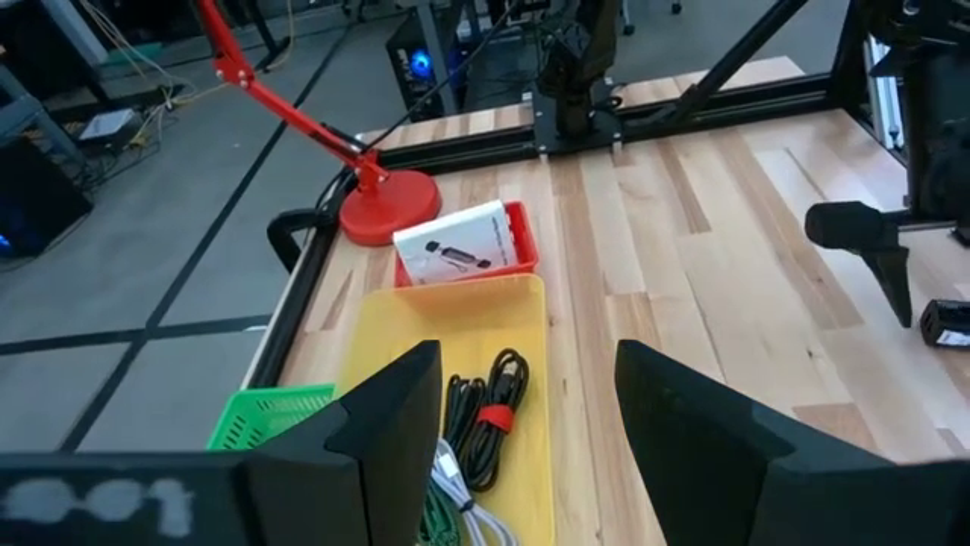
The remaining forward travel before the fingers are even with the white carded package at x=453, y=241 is 398mm.
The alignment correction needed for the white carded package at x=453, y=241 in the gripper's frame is 47mm to the left and 84mm down.
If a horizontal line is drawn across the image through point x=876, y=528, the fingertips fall above it.
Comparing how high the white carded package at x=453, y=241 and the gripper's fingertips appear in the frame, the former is higher.
